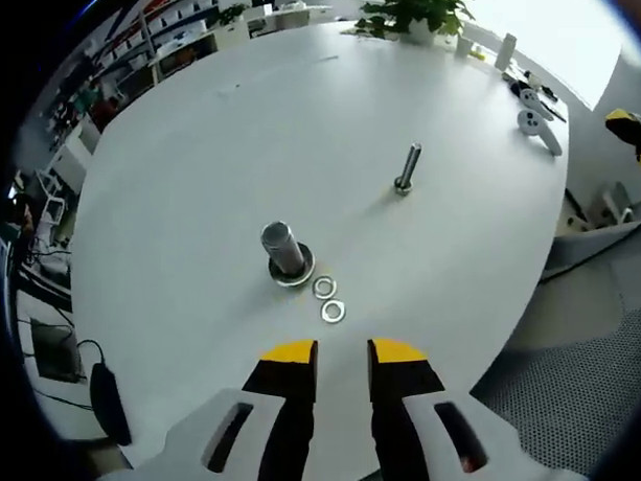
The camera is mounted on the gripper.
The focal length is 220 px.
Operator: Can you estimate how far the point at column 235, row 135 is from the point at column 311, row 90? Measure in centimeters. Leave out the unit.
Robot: 15.6
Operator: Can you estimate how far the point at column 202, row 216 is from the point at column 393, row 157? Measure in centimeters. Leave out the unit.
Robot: 22.7
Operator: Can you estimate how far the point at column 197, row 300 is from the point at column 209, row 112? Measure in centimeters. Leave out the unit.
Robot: 33.6
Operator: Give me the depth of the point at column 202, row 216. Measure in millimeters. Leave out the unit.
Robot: 219
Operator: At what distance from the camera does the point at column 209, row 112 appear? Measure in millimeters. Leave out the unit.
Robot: 323
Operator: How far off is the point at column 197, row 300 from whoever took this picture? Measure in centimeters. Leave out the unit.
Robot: 18.0
